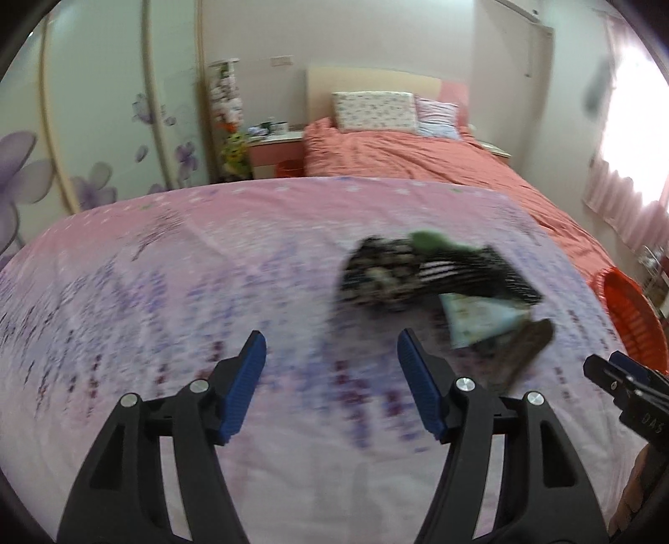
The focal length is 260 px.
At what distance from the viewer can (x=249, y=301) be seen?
208 millimetres

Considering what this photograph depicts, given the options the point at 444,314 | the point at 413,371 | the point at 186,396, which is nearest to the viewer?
the point at 186,396

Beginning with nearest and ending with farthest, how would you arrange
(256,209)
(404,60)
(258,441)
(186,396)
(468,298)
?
(186,396)
(258,441)
(468,298)
(256,209)
(404,60)

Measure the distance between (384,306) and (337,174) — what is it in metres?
1.00

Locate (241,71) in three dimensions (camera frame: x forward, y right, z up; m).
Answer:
(1.485, -0.733, 1.615)

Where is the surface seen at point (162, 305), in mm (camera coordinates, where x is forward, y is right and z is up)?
(200, -160, -30)

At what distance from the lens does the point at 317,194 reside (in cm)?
35.5

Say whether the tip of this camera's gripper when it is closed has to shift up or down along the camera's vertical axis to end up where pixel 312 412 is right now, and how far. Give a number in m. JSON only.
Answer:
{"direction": "down", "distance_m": 0.051}

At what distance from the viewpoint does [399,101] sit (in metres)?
1.65

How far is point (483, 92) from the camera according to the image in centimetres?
173.2

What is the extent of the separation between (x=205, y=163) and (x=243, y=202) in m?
1.89

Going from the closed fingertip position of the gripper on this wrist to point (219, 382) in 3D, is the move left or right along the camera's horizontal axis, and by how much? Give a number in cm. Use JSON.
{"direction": "left", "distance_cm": 3.8}

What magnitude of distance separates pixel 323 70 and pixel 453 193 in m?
1.88

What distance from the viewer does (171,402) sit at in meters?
0.07

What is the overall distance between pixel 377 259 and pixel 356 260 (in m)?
0.02

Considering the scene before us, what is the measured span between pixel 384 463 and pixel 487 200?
0.42 meters

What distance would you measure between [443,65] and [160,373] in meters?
2.65

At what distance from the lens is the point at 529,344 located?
0.14m

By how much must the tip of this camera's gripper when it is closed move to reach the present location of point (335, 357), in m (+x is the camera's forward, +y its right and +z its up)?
(0.041, 0.002, -0.024)

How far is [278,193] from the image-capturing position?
1.177 feet

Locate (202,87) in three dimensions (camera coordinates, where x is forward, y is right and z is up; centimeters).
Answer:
(144.8, -105.0, 148.6)

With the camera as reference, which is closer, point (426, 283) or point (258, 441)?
point (258, 441)

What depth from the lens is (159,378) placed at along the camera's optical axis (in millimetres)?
148

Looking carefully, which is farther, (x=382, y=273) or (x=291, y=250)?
(x=291, y=250)

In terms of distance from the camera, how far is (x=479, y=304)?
156 millimetres

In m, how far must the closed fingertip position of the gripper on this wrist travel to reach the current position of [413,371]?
0.05

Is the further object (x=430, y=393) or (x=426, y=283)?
(x=426, y=283)
